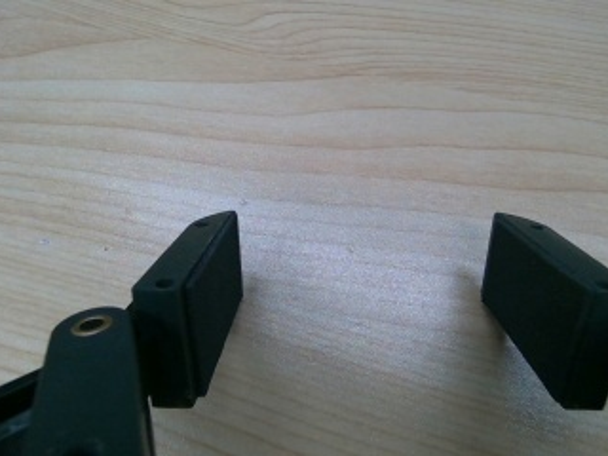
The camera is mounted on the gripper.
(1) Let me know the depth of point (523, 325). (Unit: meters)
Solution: Point (523, 325) sits about 0.077 m away.
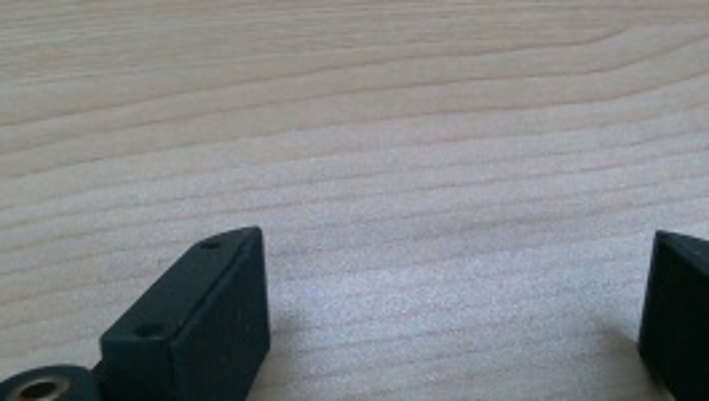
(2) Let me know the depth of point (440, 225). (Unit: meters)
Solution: Point (440, 225) sits about 0.120 m away.
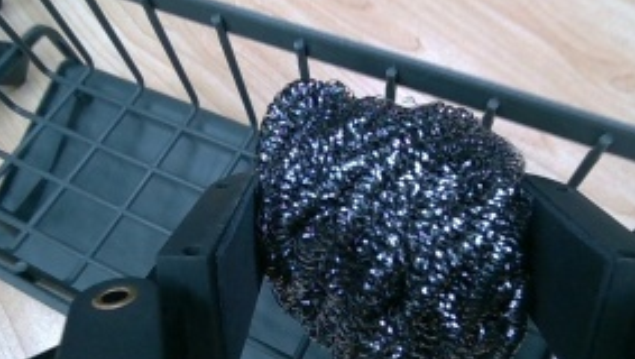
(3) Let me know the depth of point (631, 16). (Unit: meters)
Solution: Point (631, 16) sits about 0.255 m away.
